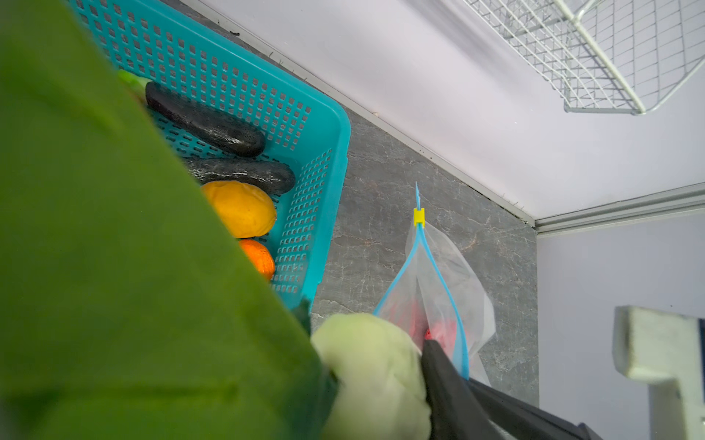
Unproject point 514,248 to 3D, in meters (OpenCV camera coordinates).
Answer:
(0.369, 0.071, 0.580)

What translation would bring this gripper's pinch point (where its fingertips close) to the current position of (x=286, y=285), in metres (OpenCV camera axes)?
(-0.075, 0.019, 0.173)

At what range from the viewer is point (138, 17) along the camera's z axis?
0.236m

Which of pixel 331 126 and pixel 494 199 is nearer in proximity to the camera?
pixel 331 126

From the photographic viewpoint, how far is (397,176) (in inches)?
18.16

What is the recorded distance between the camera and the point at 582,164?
47.9cm

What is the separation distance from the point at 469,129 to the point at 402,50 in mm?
190

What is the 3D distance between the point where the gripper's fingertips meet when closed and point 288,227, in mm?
250

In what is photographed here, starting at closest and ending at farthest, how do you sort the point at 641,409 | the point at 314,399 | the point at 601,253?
the point at 314,399, the point at 641,409, the point at 601,253

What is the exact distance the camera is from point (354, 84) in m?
0.442

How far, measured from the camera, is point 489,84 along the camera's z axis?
0.388 meters

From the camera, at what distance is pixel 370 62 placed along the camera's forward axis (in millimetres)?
402

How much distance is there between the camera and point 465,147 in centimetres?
51.4

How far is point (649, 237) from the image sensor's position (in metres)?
0.496

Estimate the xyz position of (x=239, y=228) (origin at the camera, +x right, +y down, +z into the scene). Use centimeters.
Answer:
(-12.8, 1.2, 27.0)

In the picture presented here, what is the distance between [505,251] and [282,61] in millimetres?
577

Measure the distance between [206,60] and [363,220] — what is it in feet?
0.908

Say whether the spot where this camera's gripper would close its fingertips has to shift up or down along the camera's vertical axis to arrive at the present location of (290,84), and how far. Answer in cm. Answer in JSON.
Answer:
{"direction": "up", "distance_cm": 19.0}

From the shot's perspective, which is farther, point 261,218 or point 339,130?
point 339,130

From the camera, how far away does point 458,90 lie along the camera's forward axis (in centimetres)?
40.9

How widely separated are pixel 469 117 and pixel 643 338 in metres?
0.408

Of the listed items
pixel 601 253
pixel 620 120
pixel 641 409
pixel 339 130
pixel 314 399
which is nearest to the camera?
pixel 314 399

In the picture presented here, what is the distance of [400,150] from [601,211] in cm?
49.4

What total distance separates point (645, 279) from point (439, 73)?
55.1cm

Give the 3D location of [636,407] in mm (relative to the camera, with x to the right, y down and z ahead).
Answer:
(488, 314, 432)

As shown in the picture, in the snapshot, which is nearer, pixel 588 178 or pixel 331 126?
pixel 331 126

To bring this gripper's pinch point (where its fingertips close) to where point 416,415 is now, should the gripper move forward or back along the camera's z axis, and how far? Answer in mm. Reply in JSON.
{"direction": "back", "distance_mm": 32}
